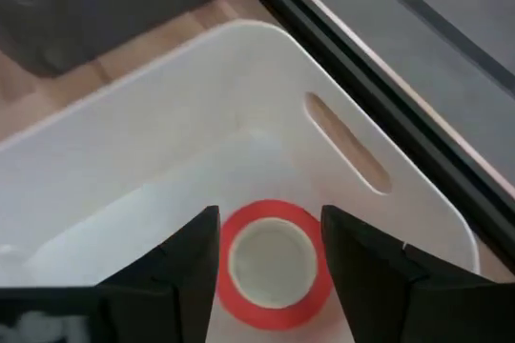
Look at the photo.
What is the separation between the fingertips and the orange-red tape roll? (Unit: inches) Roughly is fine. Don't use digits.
two inches
